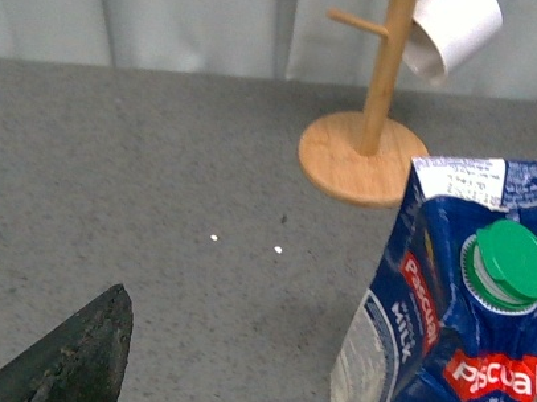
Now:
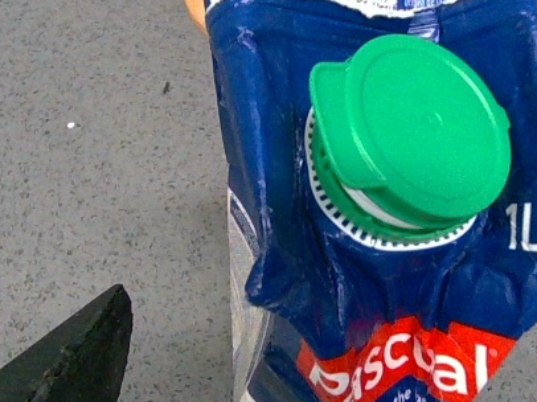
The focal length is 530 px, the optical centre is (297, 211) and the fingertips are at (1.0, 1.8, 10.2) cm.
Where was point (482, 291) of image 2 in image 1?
out of view
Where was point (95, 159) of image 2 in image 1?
[231, 264]
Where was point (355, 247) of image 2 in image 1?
[483, 310]
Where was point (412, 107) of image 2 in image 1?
[514, 249]
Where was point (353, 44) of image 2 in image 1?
[483, 220]
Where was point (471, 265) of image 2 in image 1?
[534, 327]
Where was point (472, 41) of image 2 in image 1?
[535, 225]
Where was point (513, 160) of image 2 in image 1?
out of view
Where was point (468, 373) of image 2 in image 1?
[532, 381]
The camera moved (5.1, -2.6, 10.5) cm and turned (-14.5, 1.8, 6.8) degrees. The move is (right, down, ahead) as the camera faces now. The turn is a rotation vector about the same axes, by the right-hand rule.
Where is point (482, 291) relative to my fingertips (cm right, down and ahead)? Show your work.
Match in image 1: out of view, so can't triangulate
Depth: about 8.7 cm
Right of the camera = (x - centre x) * depth / focal length = (482 - 297) * 8.7 / 530 = 3.0 cm
Down from the camera = (y - centre y) * depth / focal length = (291 - 211) * 8.7 / 530 = 1.3 cm
Offset = (right, down, depth) - fingertips = (3.0, 1.3, 8.7) - (1.0, 1.8, 10.2) = (2.0, -0.5, -1.5) cm
Is that point where the fingertips would close? maybe
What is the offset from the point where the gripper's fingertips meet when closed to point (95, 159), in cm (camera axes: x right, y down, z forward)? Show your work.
Match in image 1: (231, 264)
Lens distortion: small
Corrected for the turn = (231, 264) rotated by (14.5, -1.8, -6.8) degrees = (212, 138)
Parallax in x = 212 - 95 = 117 px
Pixels from centre = 212 - 297 = -85 px
Depth = (focal length * move right - pixels from centre * move ahead) / parallax = (530 * 5.1 - (-85) * 10.5) / 117 = (2703 - (-892.5)) / 117 = 3595.5 / 117 = 30.7 cm
Right of the camera = (x - centre x) * depth / focal length = (95 - 297) * 30.7 / 530 = -11.7 cm
Down from the camera = (y - centre y) * depth / focal length = (159 - 211) * 30.7 / 530 = -3.0 cm
Offset = (right, down, depth) - fingertips = (-11.7, -3.0, 30.7) - (1.0, 1.8, 10.2) = (-12.7, -4.8, 20.5) cm
Is that point where the fingertips would close? no
